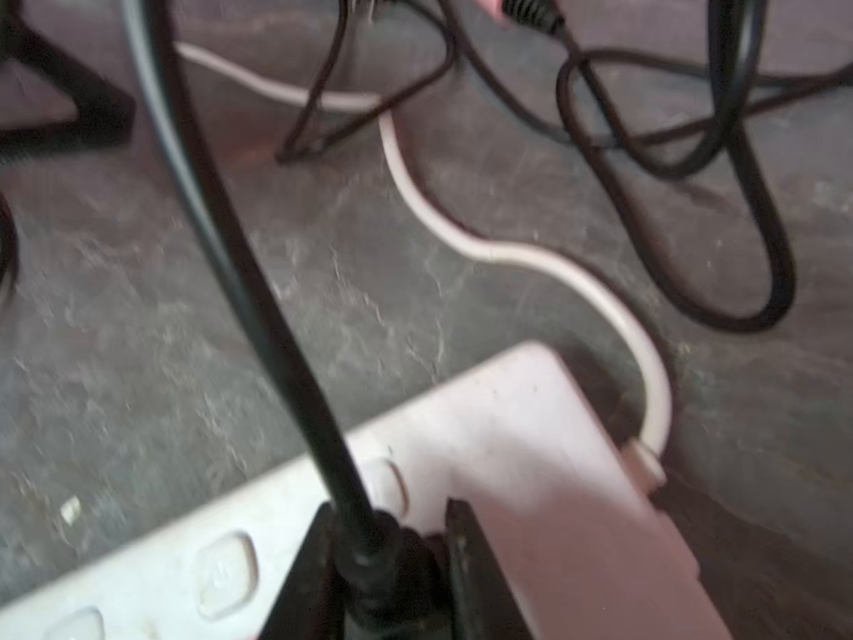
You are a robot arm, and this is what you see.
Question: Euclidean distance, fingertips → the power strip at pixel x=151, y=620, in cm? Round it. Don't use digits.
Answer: seven centimetres

